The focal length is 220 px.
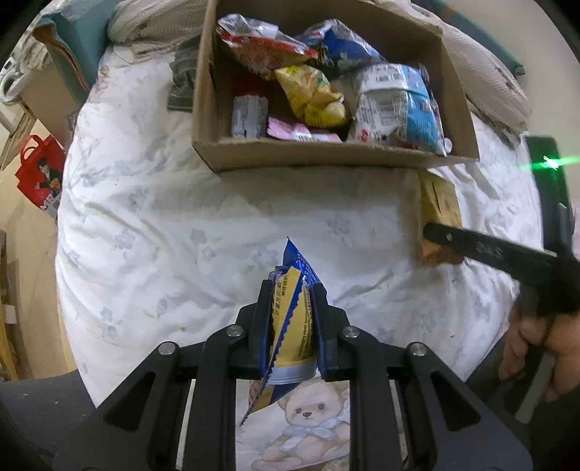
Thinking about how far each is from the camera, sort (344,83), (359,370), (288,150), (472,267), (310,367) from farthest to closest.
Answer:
1. (472,267)
2. (344,83)
3. (288,150)
4. (310,367)
5. (359,370)

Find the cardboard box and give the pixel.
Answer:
(326, 156)

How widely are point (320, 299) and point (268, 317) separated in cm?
2.7

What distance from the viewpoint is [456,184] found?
0.853 feet

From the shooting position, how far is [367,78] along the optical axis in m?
0.163

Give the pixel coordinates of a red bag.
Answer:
[40,174]

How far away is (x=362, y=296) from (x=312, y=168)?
5.38 inches

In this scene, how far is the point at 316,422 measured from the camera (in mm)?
147

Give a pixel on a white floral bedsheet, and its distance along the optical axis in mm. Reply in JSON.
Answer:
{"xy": [163, 236], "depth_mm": 180}

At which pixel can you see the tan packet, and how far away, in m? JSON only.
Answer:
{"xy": [436, 217], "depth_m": 0.189}

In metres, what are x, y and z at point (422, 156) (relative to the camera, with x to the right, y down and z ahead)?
(0.116, -0.067, 0.165)

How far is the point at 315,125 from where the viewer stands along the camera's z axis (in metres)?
0.192

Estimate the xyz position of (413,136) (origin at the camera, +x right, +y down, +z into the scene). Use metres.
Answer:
(0.104, -0.083, 0.159)

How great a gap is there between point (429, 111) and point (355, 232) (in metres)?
0.137

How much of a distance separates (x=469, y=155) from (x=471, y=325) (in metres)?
0.208

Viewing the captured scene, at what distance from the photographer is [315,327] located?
0.290 ft

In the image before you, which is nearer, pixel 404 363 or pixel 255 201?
pixel 404 363

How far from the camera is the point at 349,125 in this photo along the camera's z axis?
0.185 m

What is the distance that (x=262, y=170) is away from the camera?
215 millimetres

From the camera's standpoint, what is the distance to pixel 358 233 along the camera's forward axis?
0.698 ft

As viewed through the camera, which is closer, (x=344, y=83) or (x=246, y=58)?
(x=246, y=58)

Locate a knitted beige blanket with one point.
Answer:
[489,80]
